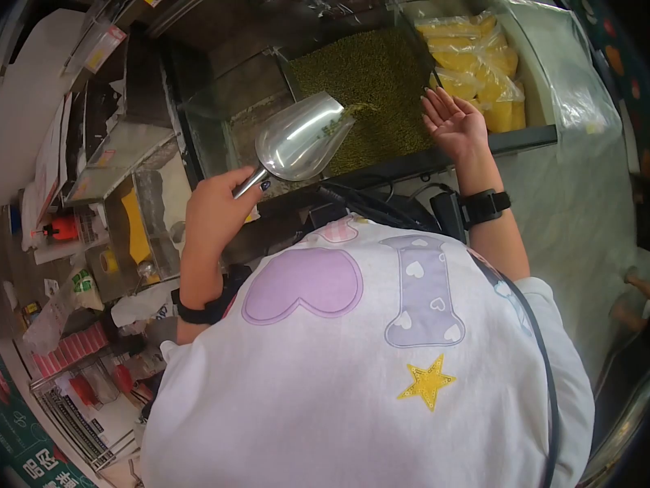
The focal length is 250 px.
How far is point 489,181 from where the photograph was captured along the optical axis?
0.840 ft

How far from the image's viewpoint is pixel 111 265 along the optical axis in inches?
29.19

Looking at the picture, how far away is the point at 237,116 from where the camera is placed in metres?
0.669

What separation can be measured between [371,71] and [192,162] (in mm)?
467

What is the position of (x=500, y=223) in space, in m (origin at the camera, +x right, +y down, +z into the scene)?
(0.214, -0.025, 0.249)

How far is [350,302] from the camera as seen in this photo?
0.491ft

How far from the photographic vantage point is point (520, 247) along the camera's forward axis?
0.804ft

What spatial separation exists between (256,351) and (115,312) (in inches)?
67.54

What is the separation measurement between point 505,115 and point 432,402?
0.601m

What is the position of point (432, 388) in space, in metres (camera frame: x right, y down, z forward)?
(0.066, 0.084, 0.121)

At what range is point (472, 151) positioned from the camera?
0.263 m

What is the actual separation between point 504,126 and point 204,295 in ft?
2.238

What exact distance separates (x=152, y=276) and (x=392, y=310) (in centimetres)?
91.2

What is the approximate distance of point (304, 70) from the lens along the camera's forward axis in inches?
18.65

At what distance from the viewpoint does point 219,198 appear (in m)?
0.245

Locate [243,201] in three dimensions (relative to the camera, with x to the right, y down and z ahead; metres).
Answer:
(-0.090, -0.047, 0.264)

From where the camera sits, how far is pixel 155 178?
71.5cm

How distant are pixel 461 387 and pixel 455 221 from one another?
217 millimetres
